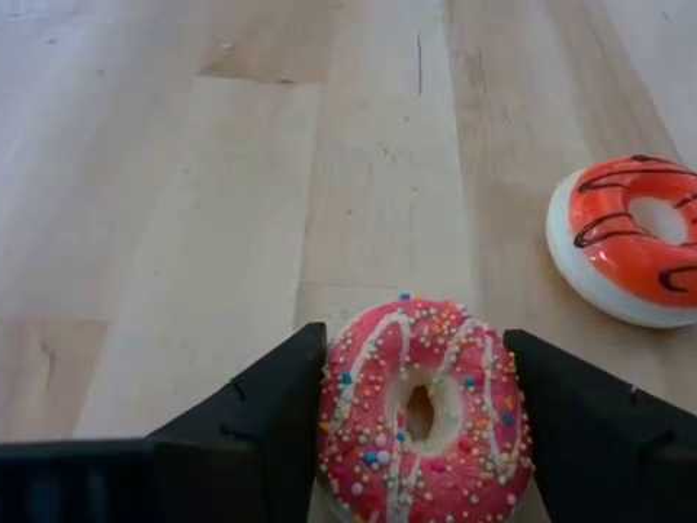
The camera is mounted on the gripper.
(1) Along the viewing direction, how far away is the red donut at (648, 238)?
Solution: 10.7 cm
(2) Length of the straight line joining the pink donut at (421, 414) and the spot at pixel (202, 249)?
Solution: 7.1 cm
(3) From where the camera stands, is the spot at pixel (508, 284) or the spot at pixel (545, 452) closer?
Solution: The spot at pixel (545, 452)
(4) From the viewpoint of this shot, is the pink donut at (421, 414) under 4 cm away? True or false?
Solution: False
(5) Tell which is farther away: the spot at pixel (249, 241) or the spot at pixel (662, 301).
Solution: The spot at pixel (249, 241)
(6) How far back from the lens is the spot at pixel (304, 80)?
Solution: 16.4 cm
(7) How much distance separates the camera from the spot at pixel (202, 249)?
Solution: 12.6 cm
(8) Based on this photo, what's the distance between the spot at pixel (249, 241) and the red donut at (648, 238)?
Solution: 10.0 cm
